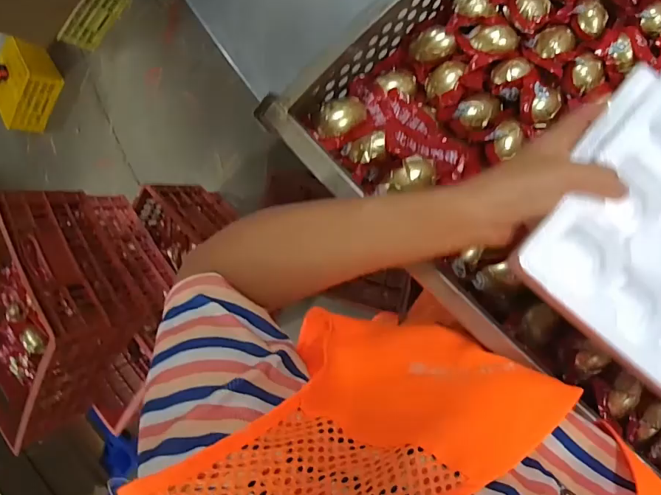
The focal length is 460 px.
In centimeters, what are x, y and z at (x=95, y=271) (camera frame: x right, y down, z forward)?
(-47.2, 5.3, 81.1)

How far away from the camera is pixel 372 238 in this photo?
1.043 ft

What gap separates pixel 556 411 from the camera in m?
0.27

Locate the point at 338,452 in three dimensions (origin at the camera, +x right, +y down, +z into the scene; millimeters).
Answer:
(-2, 118, 248)

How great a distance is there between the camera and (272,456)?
0.750 feet

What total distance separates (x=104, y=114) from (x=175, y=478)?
226.1cm

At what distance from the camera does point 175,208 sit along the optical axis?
1.21 meters

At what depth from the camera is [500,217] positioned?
286 mm

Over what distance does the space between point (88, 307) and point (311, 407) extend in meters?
0.62

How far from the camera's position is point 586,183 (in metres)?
0.26

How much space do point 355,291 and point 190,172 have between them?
867 mm

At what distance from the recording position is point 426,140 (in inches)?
18.55

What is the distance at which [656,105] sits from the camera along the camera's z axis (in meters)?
0.26

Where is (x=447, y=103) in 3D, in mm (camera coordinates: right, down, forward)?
(121, -155, 459)

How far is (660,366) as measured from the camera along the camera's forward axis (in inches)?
10.08
